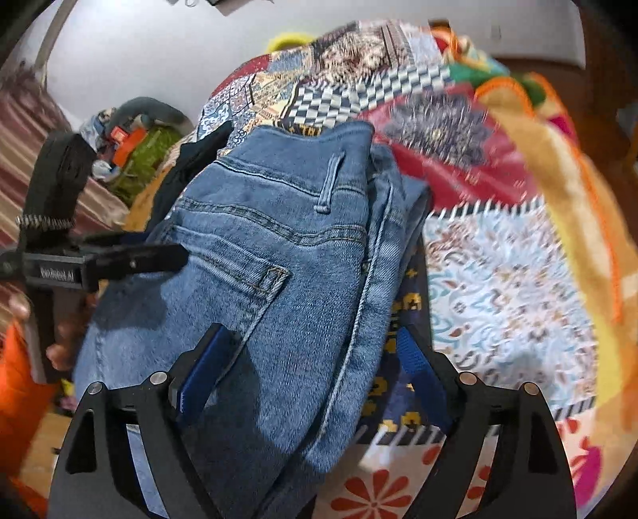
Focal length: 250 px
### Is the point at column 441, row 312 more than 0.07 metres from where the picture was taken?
Yes

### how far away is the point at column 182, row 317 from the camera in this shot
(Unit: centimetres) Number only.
12.2

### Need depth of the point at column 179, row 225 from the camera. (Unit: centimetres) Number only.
15.8

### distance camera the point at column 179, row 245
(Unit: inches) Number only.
5.5

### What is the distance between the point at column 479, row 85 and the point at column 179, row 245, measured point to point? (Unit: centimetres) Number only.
33.5

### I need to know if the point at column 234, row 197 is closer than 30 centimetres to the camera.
Yes

